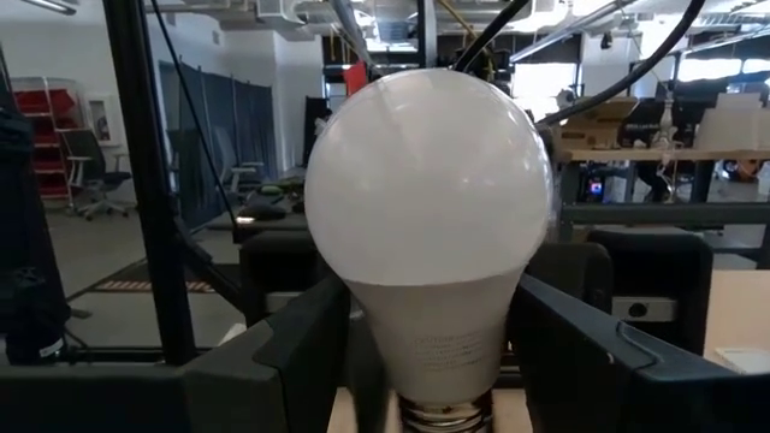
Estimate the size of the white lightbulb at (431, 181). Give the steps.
Actual size ~ 6.1 cm
Opposite edges: (377, 345), (467, 75)
Size in pixels = sqrt((467 - 377)**2 + (345 - 75)**2) = 285 px
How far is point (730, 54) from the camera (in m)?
4.556
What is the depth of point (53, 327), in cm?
61.0
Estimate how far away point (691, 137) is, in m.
2.022
